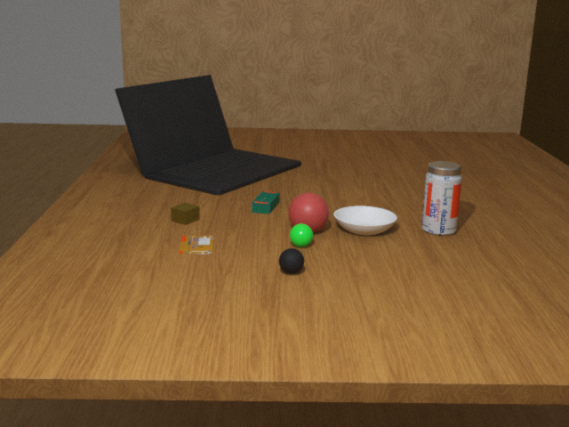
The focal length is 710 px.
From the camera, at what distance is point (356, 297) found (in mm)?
1026

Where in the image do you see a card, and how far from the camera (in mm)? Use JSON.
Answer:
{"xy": [196, 245], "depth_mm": 1209}

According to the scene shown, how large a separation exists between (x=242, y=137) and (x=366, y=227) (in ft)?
2.860

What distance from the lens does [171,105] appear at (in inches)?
66.84

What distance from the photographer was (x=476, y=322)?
95.9 centimetres

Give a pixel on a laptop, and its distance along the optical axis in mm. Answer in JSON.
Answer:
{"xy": [190, 138], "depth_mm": 1730}

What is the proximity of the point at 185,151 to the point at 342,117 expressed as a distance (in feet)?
2.077

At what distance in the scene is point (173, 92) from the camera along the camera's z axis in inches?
67.42

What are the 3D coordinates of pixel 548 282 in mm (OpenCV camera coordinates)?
(408, 106, 1093)

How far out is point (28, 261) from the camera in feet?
3.688

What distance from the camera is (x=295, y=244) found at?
3.941 ft

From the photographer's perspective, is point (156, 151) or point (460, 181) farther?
point (156, 151)

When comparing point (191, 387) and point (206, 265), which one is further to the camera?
point (206, 265)

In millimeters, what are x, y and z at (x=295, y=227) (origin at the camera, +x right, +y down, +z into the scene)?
(19, 23, 1201)

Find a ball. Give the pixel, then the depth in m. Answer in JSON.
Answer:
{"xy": [308, 211], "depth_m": 1.238}

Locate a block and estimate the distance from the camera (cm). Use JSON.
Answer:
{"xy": [185, 213], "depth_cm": 130.1}

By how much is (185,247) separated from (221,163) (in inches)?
20.99

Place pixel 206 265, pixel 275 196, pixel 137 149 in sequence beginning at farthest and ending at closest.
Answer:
1. pixel 137 149
2. pixel 275 196
3. pixel 206 265

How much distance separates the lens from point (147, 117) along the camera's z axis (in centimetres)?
163.0

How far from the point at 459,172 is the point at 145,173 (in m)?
0.712

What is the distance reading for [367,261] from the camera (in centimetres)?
115.6
